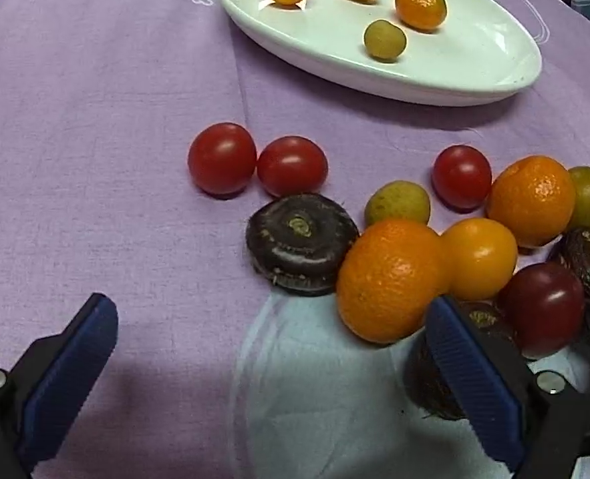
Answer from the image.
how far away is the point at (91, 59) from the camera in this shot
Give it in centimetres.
21.5 cm.
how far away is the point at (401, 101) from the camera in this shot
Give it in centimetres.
21.4 cm.
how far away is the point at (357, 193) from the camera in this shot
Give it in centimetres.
18.8 cm.
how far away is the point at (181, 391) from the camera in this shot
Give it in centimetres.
13.0 cm.
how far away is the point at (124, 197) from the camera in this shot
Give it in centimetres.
16.7 cm.
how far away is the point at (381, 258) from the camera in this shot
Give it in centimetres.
12.7 cm.
